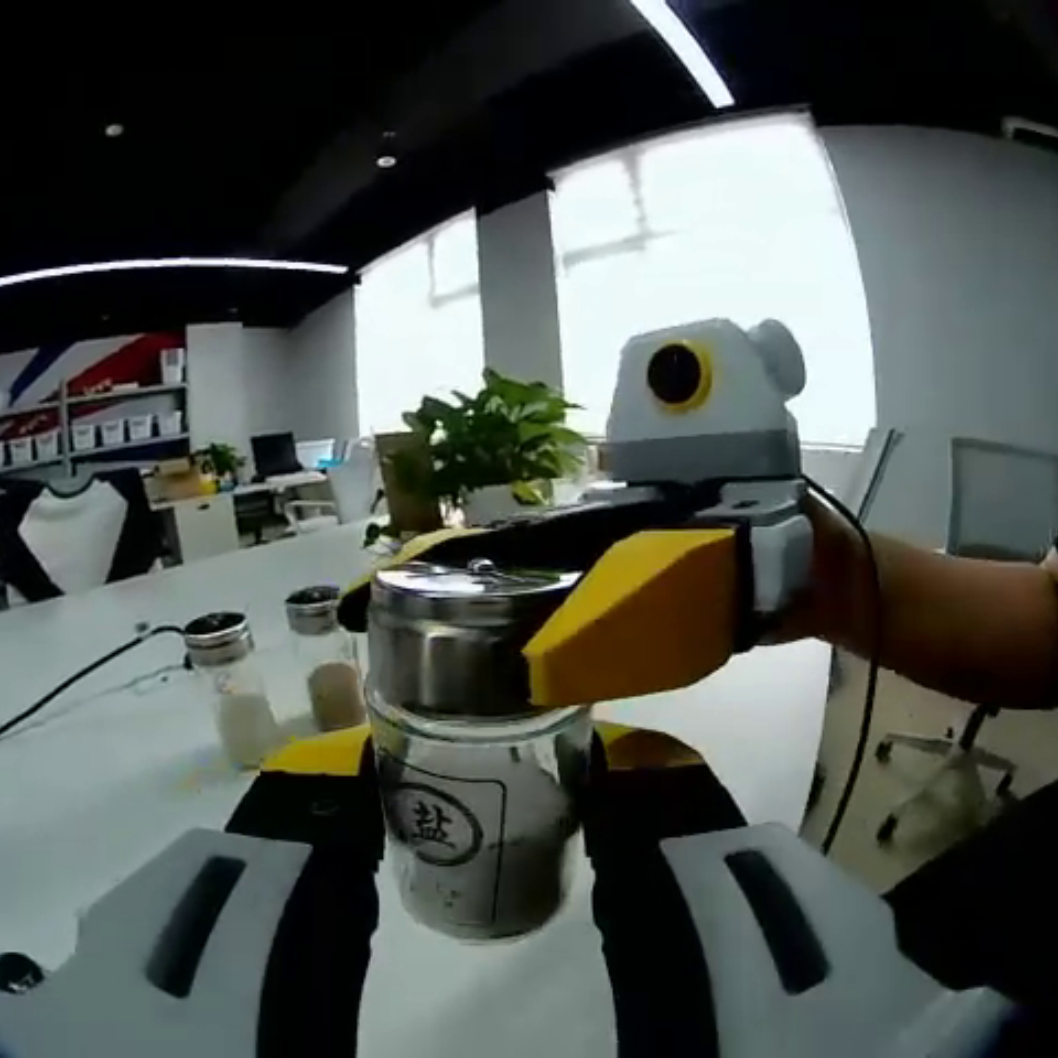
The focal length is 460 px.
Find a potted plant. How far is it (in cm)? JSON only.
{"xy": [499, 441], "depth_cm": 87.8}
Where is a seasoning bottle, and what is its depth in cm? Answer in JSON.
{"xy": [327, 660], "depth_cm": 35.2}
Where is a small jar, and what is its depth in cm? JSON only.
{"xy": [219, 640], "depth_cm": 28.8}
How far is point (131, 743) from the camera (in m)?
0.306
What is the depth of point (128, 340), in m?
3.572
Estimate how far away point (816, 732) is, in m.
0.286
